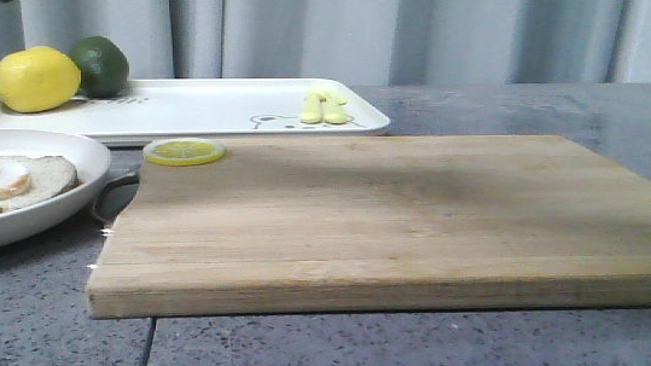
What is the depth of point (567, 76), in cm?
82.3
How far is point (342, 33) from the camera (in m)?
0.803
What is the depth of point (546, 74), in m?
0.872
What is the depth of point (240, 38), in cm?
77.1
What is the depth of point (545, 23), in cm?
86.9
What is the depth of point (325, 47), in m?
0.823
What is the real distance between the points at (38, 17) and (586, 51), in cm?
71.6
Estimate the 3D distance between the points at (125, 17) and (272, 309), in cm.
61.5
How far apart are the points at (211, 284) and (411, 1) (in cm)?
68.0
